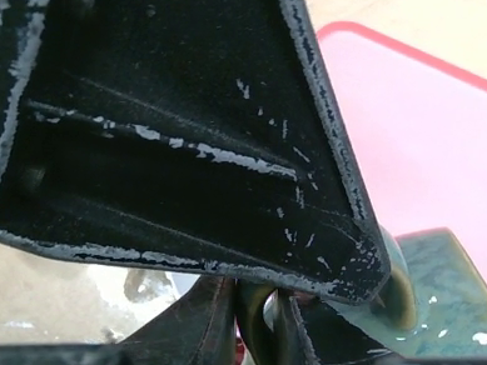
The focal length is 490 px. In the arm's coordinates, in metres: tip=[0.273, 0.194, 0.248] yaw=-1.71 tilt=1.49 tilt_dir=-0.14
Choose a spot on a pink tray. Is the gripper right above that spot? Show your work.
Pink tray: at (463, 155)
Where the gripper would land: (255, 265)
Gap right in the picture ≈ 0.180 m
Gap up in the picture ≈ 0.226 m
Picture right, in the arm's axes = (cos(yaw), sin(yaw)) = (cos(-1.71), sin(-1.71)) = (-0.139, -0.990)
Picture up, in the arm's axes = (-sin(yaw), cos(yaw)) = (0.990, -0.139)
Move = gap right × picture right + gap up × picture up = 0.180 × (-0.139, -0.990) + 0.226 × (0.990, -0.139) = (0.199, -0.210) m
Goal = tip + move = (0.273, 0.194) + (0.199, -0.210) = (0.472, -0.016) m
Distance to move = √(0.199² + (-0.210)²) = 0.289 m
Lined up (within 0.02 m)? 0.289 ≥ 0.02, so no
